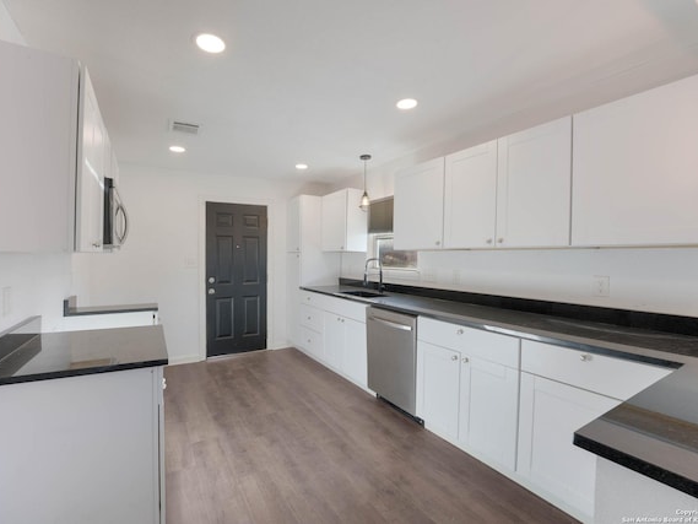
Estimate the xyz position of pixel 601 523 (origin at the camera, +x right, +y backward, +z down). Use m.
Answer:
(0.51, -0.70, 0.53)

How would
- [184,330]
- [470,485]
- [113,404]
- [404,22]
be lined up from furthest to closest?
1. [184,330]
2. [470,485]
3. [404,22]
4. [113,404]

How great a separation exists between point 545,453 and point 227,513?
171 cm

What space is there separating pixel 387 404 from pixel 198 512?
1.70m

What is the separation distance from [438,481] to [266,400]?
64.9 inches

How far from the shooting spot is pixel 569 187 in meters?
1.98

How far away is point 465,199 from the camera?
102 inches

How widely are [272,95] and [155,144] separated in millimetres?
1614

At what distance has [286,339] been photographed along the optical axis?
478 centimetres

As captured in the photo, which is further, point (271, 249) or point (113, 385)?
point (271, 249)

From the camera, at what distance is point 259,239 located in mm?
4531

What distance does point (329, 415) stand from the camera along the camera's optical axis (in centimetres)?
279

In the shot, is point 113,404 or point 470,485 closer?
point 113,404

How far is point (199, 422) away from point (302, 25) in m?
2.80

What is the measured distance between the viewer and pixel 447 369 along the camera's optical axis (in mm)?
2353

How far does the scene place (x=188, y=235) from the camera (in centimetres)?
405

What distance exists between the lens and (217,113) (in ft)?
8.04

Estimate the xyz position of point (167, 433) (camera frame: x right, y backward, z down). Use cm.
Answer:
(-137, -244, 129)

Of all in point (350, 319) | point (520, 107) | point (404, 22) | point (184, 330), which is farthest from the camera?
point (184, 330)

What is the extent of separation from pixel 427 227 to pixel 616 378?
5.42 ft

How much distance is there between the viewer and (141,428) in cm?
126

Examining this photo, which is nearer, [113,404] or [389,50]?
[113,404]

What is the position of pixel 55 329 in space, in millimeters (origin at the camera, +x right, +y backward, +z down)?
(-1882, -2047, 433)
